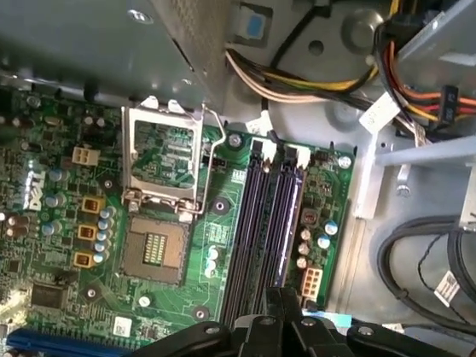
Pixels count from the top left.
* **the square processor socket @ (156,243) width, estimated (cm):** 4.1
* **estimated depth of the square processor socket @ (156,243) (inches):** 8.8
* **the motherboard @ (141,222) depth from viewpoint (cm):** 22.0
